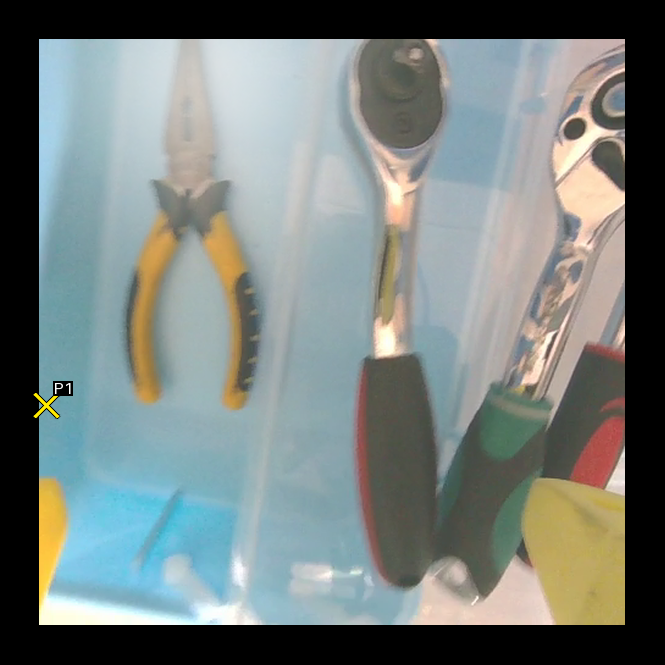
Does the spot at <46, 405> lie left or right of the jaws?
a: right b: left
b
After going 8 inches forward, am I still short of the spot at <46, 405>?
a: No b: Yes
a
